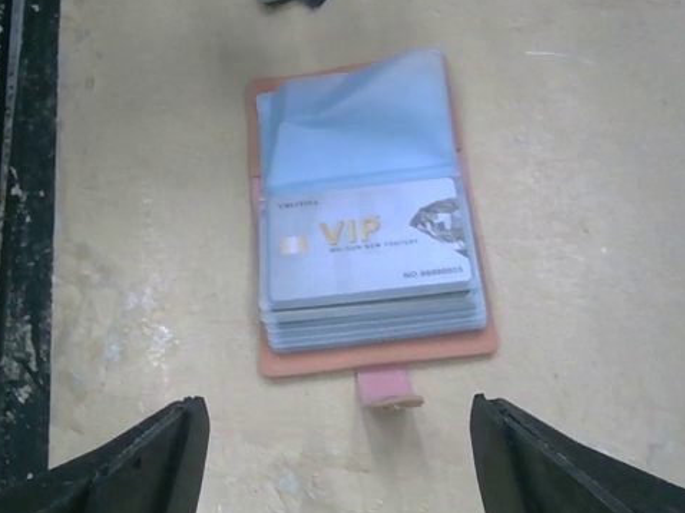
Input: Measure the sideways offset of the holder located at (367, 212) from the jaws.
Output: Just about 0.011 metres right.
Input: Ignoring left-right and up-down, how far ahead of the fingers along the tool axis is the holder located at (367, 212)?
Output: Roughly 0.132 metres.
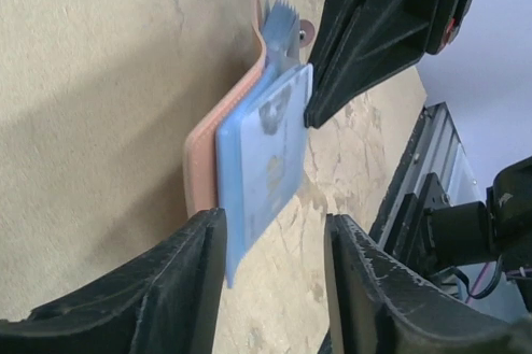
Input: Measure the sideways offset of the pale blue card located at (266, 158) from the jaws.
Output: Just about 0.006 metres left.
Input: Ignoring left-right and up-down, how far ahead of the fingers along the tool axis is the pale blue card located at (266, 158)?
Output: Roughly 0.048 metres.
